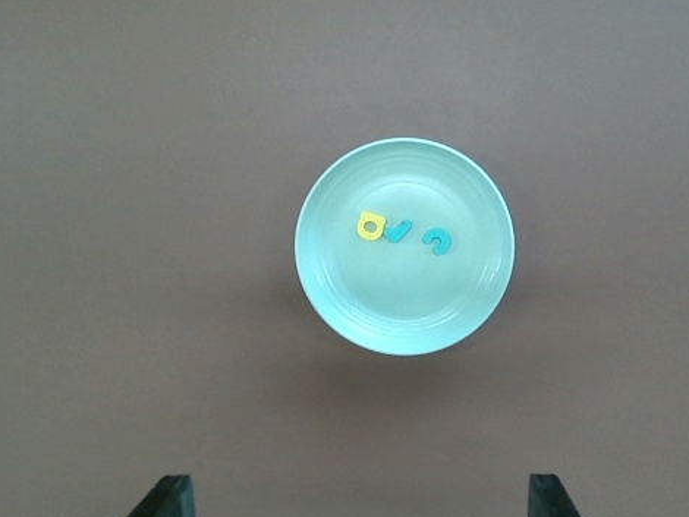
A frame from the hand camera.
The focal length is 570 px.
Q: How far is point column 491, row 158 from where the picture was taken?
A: Roughly 51.2 cm.
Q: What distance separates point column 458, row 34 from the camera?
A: Roughly 49.9 cm.
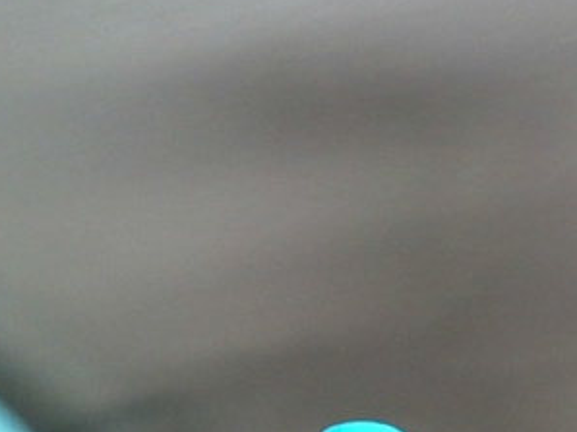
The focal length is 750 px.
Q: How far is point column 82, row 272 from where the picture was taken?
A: Roughly 21.4 cm.
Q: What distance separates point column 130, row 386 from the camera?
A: Roughly 22.2 cm.
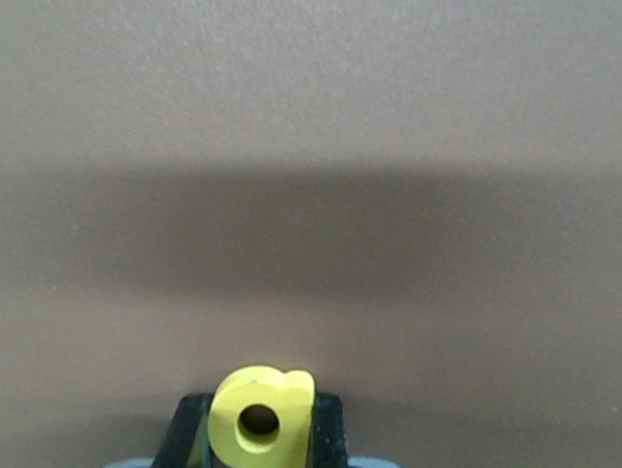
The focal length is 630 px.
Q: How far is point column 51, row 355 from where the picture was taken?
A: Roughly 15.6 cm.
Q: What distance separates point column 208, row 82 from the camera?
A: Roughly 14.2 cm.
